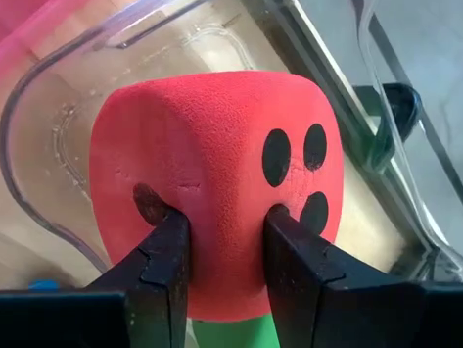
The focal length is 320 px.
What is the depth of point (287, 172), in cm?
10.2
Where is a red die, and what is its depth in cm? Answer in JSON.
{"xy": [216, 142], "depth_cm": 8.7}
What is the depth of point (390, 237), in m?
0.338
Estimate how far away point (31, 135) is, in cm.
18.1
